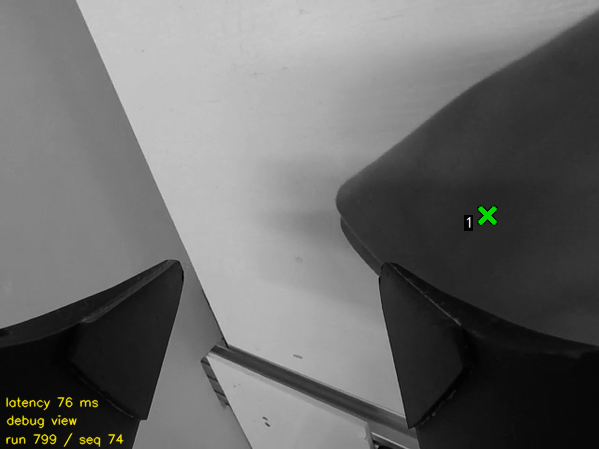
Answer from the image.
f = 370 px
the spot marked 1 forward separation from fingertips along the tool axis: 1.4 centimeters
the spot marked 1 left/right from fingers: right: 8.2 centimeters
